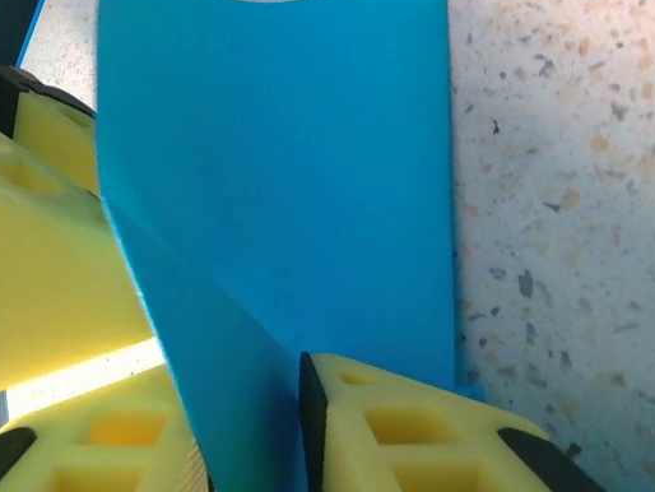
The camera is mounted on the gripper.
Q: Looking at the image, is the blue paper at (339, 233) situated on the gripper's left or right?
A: right
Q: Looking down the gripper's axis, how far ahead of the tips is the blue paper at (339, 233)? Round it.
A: 4 cm
